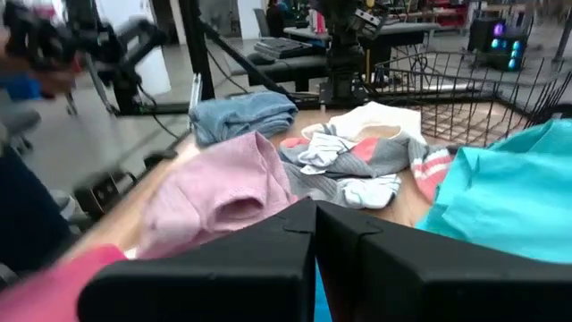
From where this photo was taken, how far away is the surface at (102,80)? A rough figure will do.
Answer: 30 inches
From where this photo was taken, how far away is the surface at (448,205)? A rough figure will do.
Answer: 12 inches
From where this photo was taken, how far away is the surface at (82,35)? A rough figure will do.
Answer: 24 inches
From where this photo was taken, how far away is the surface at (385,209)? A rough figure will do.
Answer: 15 inches
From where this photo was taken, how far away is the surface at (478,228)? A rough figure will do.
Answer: 10 inches
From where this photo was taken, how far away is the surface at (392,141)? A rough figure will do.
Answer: 18 inches
